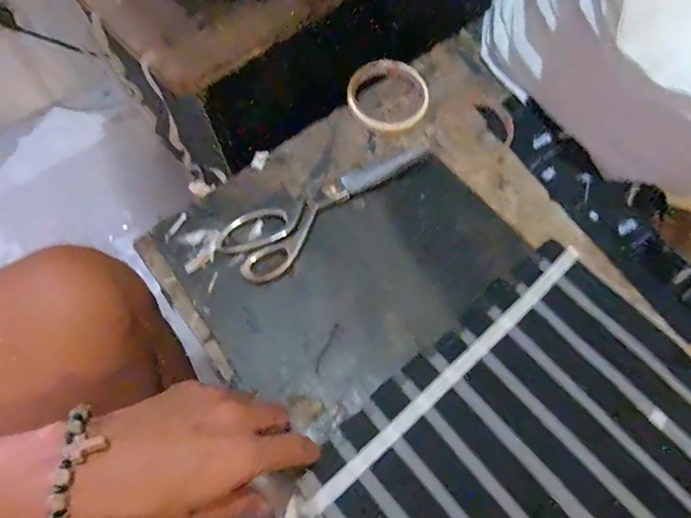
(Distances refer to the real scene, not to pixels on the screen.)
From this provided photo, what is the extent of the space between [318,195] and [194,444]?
264mm

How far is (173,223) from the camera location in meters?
0.445

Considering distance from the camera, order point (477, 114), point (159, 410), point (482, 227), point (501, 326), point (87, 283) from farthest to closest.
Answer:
1. point (477, 114)
2. point (482, 227)
3. point (501, 326)
4. point (87, 283)
5. point (159, 410)

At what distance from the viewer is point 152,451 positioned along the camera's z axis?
26.5cm

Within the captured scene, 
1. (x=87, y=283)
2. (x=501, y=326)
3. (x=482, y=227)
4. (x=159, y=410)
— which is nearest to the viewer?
(x=159, y=410)

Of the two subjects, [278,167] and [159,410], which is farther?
[278,167]

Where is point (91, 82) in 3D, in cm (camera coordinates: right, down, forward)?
(-52.5, -36.5, 94.0)

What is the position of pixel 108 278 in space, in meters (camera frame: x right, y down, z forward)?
(-0.190, 0.015, 0.364)

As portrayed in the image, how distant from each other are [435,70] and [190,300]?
372 millimetres

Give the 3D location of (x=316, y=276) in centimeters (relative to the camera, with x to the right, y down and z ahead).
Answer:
(-2.7, 1.6, 42.5)

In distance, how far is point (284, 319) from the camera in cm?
41.2

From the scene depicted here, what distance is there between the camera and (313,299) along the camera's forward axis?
1.373 feet

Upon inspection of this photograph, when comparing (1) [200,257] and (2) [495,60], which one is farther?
(2) [495,60]

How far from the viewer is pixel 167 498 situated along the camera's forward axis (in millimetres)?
255

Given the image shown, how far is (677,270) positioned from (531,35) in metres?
0.285

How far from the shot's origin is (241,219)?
443 millimetres

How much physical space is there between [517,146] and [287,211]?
0.844 feet

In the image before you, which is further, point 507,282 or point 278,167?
point 278,167

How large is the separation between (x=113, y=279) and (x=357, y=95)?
31.5 centimetres

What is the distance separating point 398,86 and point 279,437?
39.1 centimetres

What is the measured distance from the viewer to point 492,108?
50.8 centimetres

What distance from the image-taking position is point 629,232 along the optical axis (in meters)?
0.452

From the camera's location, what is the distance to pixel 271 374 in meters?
0.390
